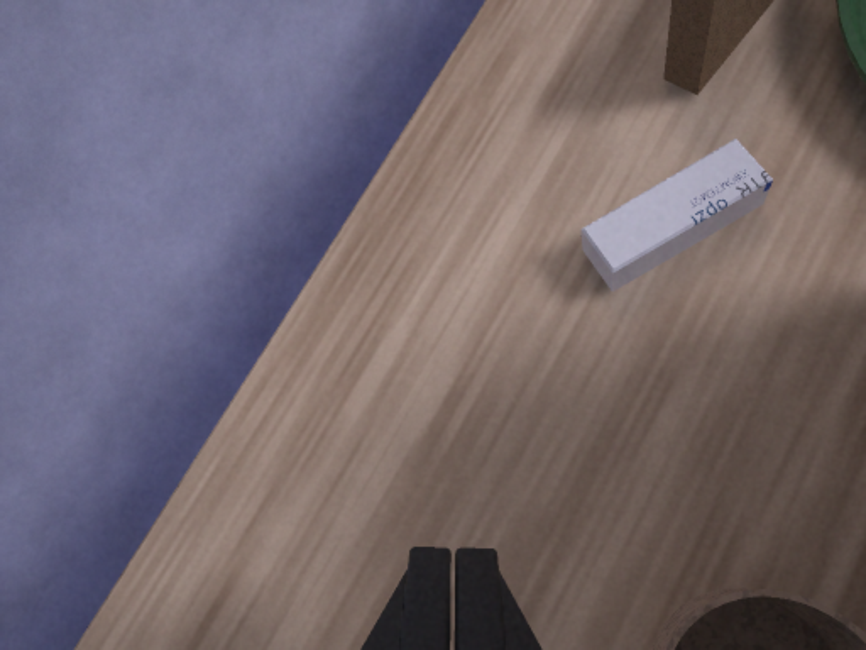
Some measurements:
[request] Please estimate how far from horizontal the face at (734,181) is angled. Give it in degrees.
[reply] 0
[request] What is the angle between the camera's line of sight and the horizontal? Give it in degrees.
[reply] 66
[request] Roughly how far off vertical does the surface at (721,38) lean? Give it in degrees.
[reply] 0
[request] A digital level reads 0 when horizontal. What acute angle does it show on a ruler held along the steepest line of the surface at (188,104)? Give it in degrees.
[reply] 90
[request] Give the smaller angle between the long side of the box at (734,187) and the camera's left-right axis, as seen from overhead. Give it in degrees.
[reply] 27
